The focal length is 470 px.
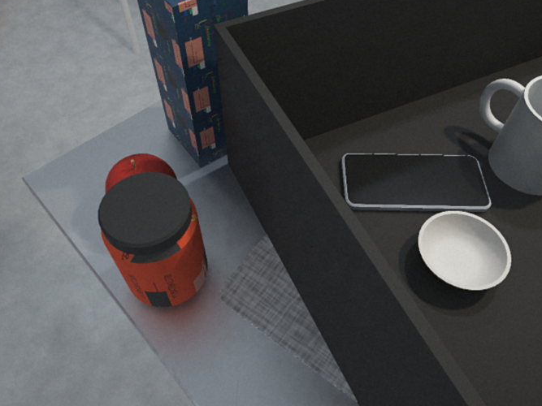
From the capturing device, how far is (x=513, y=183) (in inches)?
18.84

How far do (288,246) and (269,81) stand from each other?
153 millimetres

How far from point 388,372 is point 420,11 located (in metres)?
0.334

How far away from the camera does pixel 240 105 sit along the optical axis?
37.4 centimetres

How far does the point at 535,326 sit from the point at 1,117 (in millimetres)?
1898

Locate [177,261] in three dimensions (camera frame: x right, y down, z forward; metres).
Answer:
(-0.070, 0.044, 0.352)

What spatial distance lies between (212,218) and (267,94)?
179 millimetres

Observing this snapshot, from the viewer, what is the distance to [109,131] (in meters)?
0.528

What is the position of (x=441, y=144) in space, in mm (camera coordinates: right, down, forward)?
(188, -65, 517)

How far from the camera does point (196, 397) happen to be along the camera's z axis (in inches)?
14.47

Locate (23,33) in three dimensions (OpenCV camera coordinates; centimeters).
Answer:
(-110.0, -75.5, 206.0)

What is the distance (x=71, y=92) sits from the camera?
184.5 cm

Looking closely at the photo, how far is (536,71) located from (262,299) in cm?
45.9

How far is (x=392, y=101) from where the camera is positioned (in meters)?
0.537

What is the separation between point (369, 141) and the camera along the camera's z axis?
1.701 ft

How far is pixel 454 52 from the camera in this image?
0.517 m

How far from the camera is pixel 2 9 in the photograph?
2166 millimetres

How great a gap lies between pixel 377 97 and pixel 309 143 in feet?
0.300
